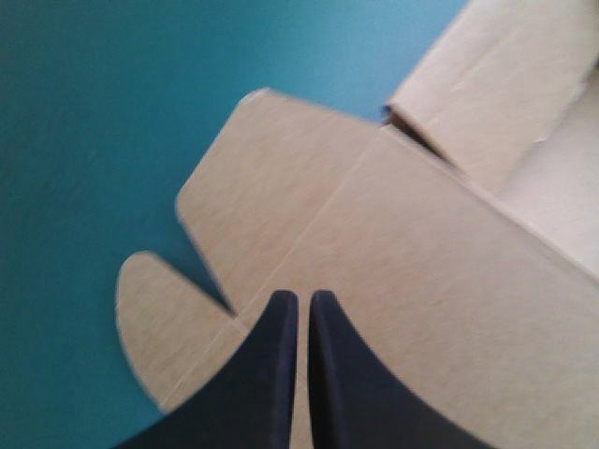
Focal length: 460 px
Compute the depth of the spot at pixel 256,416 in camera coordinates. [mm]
approximately 66 mm
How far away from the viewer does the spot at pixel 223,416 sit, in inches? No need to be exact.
approximately 3 in
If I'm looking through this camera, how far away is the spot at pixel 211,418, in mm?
approximately 66 mm
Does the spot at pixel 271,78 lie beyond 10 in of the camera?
yep
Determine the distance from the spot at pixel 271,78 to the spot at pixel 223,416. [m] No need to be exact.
approximately 0.37 m
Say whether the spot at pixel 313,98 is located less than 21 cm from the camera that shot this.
nope
